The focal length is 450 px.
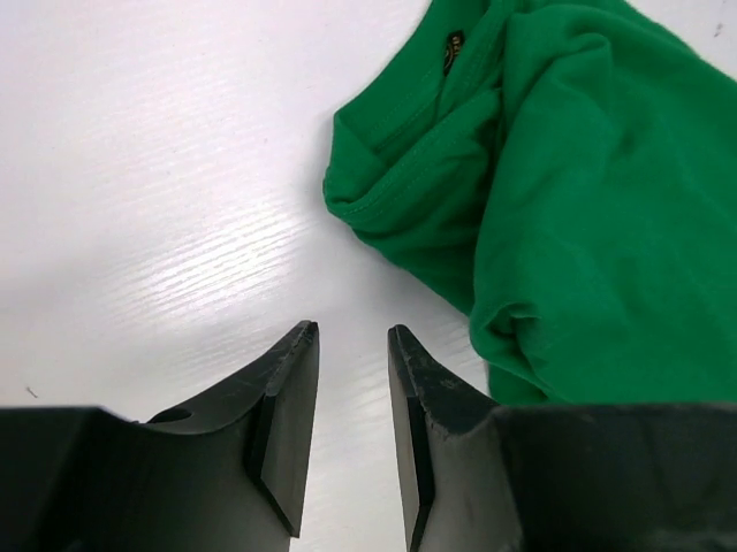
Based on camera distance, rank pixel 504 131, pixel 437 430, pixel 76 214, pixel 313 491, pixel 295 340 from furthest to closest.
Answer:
pixel 313 491 → pixel 76 214 → pixel 504 131 → pixel 295 340 → pixel 437 430

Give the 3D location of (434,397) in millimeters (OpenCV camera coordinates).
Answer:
(12, 22, 85)

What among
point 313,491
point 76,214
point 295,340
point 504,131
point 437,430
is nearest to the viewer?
point 437,430

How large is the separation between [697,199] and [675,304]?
4.5 cm

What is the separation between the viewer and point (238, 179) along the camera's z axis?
20.5cm

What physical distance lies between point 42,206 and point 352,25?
0.527ft

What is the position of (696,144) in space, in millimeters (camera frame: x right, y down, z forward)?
(134, -57, 184)

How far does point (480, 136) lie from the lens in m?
0.181

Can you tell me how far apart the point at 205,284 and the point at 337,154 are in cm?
8.6

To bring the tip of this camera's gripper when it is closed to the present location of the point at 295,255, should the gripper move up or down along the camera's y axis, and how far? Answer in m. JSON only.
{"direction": "up", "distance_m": 0.029}

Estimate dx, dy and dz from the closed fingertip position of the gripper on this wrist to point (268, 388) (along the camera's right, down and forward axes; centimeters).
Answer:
(-1.5, 0.5, -5.8)

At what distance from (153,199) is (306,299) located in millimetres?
83

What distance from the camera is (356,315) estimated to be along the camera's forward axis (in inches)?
8.53

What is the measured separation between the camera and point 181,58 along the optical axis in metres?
0.196

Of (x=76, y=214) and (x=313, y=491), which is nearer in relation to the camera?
(x=76, y=214)

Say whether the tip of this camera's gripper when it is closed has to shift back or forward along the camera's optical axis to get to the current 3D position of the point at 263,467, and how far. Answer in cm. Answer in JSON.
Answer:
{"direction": "back", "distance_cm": 7.3}

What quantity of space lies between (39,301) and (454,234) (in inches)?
7.48

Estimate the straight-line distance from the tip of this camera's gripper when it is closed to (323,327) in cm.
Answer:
6.9

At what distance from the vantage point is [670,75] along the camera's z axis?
182mm

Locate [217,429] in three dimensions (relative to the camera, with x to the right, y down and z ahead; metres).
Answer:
(-0.020, 0.019, 0.058)

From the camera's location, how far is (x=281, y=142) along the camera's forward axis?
0.204m

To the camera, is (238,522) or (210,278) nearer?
(238,522)

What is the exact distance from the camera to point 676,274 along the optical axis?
172 mm

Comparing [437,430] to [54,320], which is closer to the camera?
[437,430]

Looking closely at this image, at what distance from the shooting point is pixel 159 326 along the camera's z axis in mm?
210

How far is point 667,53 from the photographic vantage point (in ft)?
0.588

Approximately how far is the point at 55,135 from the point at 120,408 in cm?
12.8
